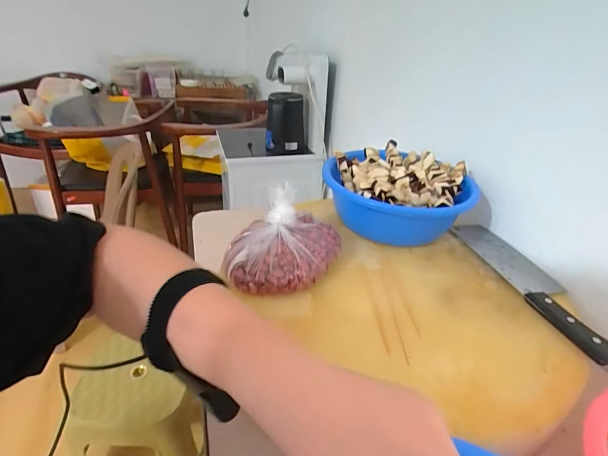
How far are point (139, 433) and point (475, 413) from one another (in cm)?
71.9

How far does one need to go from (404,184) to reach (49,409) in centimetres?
126.7

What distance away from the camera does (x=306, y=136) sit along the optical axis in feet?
3.788

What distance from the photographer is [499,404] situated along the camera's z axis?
29.7cm

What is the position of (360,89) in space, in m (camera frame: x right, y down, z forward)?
(0.183, -0.453, 1.136)

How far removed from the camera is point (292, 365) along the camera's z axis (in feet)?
0.649

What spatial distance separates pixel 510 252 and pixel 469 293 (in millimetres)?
121

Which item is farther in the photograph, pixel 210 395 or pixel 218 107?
pixel 218 107

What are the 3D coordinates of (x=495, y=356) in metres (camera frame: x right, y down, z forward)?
(0.187, 0.125, 0.340)

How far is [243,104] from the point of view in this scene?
1943 mm

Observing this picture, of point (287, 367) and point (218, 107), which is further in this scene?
point (218, 107)

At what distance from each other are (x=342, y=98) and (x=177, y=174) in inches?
37.92

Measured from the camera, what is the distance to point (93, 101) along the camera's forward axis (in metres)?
1.823

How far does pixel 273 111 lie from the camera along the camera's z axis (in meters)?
1.053

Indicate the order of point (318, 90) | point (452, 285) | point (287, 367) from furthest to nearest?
point (318, 90)
point (452, 285)
point (287, 367)

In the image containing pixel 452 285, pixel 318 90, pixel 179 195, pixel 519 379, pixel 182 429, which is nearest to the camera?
pixel 519 379

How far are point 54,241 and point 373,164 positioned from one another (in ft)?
1.314

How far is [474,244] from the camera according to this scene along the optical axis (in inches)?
20.15

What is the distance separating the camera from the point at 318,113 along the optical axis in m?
1.101

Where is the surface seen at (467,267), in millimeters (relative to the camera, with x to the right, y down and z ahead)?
(220, 53, 469)

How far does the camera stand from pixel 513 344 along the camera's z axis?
0.353 metres

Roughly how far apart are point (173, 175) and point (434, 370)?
66.98 inches

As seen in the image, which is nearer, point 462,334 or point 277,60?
point 462,334
